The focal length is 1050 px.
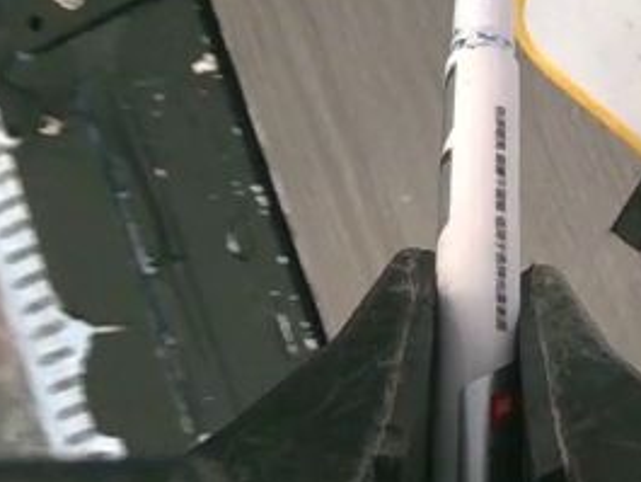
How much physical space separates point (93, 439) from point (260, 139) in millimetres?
138

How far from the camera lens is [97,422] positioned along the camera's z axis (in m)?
0.44

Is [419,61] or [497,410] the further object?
[419,61]

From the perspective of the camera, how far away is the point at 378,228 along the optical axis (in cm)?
38.7

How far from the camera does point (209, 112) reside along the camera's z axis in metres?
0.41

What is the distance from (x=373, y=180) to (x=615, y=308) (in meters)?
0.10

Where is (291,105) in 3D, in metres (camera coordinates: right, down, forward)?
(-0.009, -0.051, 0.400)

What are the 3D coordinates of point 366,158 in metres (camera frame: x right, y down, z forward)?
(0.018, -0.031, 0.387)

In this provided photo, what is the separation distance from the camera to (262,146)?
40.7 cm

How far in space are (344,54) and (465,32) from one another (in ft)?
0.83

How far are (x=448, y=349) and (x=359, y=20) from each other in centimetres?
28.4

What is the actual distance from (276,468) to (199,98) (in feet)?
1.13

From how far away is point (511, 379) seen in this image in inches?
4.48

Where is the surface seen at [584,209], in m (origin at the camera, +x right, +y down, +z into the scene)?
(0.091, -0.011, 0.353)

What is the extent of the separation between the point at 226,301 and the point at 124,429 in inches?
2.68

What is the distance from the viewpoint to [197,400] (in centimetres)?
42.4

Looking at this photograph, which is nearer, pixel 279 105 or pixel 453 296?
pixel 453 296

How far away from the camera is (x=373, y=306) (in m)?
0.12

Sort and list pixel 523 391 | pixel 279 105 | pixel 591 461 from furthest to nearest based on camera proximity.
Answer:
pixel 279 105
pixel 523 391
pixel 591 461

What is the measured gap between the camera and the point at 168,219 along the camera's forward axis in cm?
42.5

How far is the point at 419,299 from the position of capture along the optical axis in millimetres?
125

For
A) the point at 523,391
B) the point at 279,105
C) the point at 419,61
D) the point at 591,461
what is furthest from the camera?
the point at 279,105

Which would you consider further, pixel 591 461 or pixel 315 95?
pixel 315 95
